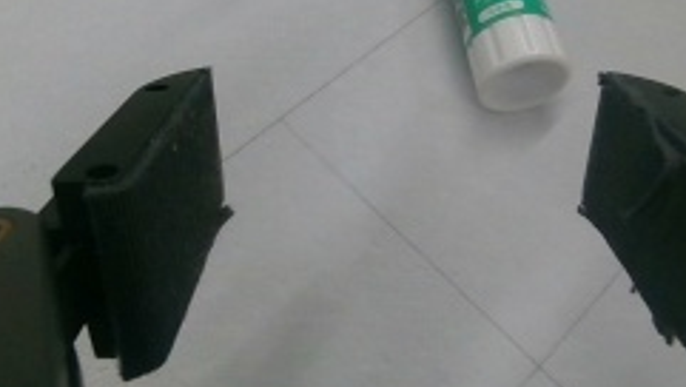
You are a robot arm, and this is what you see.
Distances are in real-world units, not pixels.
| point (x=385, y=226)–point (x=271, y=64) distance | 2.4 inches |
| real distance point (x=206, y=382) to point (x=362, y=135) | 3.0 inches |
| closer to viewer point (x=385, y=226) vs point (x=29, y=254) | point (x=29, y=254) |
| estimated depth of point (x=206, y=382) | 5.6 inches |
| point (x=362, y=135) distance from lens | 6.7 inches |
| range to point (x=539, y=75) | 6.3 inches |
